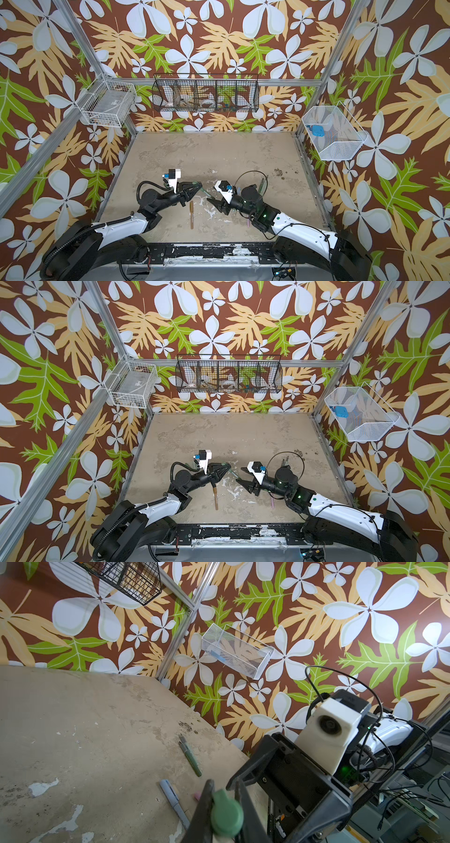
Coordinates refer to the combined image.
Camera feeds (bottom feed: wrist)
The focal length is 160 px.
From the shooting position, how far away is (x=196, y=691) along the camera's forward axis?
2.733 feet

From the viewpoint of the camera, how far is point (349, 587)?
0.58m

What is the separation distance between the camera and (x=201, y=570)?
0.72 m

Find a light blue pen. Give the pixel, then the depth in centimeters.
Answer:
[174,802], 31.5 centimeters

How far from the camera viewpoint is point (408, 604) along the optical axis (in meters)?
0.54

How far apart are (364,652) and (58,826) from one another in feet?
2.93

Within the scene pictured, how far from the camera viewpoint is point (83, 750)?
0.30 metres

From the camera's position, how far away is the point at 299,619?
644 mm

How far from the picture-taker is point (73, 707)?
37.3 cm

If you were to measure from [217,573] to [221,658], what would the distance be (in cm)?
40.1

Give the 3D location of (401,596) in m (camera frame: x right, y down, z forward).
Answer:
(0.608, -0.334, 0.541)

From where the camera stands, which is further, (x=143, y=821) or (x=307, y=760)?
(x=143, y=821)

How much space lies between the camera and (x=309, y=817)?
0.13 metres

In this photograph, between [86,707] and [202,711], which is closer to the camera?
[86,707]

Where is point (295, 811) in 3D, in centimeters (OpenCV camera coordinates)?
(8.2, 12.0, 18.3)

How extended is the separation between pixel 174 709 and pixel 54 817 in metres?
0.46

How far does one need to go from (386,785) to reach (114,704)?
0.96 m

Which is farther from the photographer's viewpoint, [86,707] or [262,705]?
[262,705]

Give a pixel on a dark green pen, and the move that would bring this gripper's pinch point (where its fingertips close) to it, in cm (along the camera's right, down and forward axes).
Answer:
(192, 759), offset (-8.9, 10.5, 35.7)
